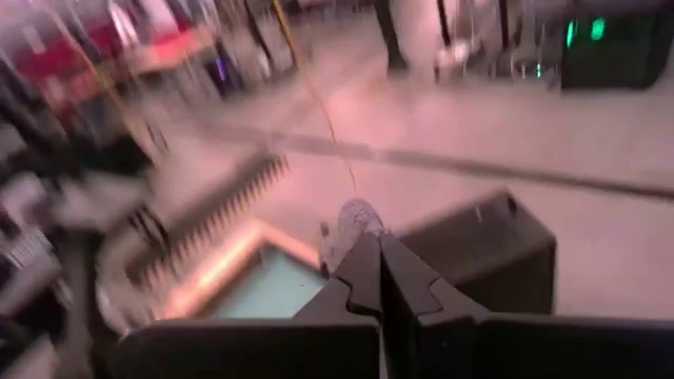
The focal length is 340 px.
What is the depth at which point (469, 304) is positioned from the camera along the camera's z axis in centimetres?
6.3

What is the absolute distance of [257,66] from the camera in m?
4.12

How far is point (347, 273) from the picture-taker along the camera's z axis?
7.6 centimetres

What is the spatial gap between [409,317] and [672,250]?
1948mm

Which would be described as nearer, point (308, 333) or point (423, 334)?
point (308, 333)

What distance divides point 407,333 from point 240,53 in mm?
4409

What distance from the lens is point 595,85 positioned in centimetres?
231.9

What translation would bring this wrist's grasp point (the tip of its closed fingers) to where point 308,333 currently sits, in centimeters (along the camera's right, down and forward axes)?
(-1.3, -0.4, -7.5)

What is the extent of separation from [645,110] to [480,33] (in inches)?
60.49

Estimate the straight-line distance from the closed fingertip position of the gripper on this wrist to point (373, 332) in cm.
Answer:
7.3

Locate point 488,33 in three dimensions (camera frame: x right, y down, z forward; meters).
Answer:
(1.380, -1.439, 3.090)

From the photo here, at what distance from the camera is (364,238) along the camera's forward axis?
0.325 ft

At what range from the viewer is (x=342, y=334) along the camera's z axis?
0.113 feet

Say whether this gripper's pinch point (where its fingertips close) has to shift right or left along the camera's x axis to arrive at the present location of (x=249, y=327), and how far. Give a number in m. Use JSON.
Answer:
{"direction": "left", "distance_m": 0.020}

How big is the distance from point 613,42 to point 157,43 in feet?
11.96

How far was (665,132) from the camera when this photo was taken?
6.182 ft

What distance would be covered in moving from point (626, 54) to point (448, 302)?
292.7 centimetres

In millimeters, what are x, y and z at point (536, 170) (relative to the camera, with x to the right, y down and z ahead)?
(1178, -123, 1999)

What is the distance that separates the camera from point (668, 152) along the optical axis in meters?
1.78

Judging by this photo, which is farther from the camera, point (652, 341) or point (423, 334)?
point (423, 334)

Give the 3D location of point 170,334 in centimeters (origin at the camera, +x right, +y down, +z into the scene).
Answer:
(-1.7, 1.5, 3.4)

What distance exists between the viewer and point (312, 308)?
0.06 metres
